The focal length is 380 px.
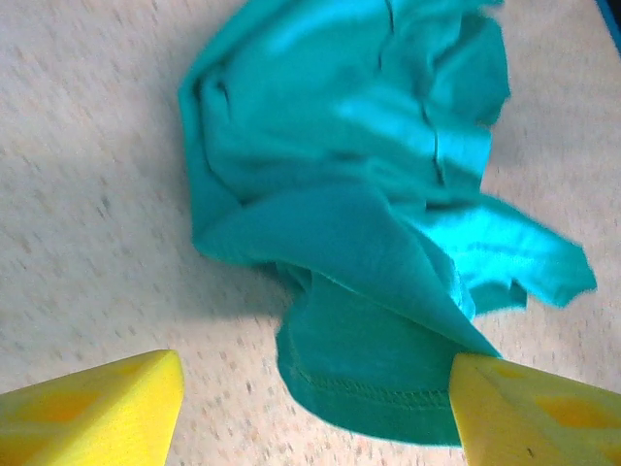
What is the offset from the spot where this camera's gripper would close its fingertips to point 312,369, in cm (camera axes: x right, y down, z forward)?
(0.0, 1.1, 3.2)

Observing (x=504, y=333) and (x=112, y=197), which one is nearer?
(x=112, y=197)

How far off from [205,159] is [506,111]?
0.334 metres

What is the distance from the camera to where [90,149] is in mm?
204

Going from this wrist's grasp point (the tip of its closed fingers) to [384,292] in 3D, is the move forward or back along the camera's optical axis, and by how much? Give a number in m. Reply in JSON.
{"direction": "forward", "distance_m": 0.020}

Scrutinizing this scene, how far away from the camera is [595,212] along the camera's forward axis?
0.409 m

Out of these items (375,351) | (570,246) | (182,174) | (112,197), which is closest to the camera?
(375,351)

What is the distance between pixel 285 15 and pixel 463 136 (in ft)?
0.428

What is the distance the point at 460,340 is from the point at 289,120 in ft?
0.494

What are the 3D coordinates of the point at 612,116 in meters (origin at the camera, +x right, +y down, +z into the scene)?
(0.402, -0.154, 0.497)

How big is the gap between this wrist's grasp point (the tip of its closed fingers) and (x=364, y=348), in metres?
0.029

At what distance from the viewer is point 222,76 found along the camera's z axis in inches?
7.86

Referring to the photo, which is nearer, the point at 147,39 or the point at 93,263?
the point at 93,263

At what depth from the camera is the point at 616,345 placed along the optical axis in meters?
0.354

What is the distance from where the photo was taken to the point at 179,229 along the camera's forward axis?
0.212 metres

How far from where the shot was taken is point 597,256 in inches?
15.12

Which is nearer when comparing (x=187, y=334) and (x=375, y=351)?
(x=375, y=351)

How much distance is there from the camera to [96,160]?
0.203 meters

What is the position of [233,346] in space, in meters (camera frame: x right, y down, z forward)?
(-0.042, 0.062, 0.206)

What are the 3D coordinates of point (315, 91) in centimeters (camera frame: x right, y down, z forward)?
(0.3, -8.0, 21.5)

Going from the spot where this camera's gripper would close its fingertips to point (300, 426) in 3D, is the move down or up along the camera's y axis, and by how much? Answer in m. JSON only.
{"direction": "down", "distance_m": 0.073}

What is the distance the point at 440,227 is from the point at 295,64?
125mm

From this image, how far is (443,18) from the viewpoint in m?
0.281

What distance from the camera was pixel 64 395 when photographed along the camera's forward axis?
71 millimetres

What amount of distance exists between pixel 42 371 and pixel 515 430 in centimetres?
18.8

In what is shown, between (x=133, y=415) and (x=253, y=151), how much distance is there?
0.147 metres

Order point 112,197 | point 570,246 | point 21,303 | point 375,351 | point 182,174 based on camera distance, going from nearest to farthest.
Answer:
1. point 375,351
2. point 21,303
3. point 112,197
4. point 182,174
5. point 570,246
